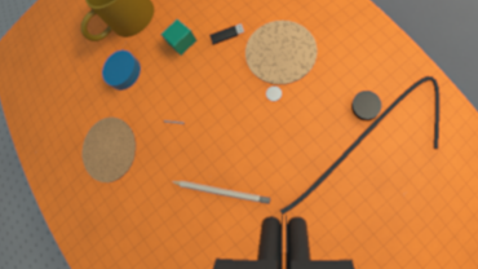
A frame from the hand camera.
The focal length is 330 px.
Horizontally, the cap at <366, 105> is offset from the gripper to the right.
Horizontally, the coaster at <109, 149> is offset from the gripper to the left.
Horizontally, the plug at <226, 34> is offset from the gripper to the left.
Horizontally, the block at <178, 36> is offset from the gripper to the left.
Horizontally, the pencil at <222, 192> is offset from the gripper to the left.
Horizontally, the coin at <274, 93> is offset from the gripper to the left.
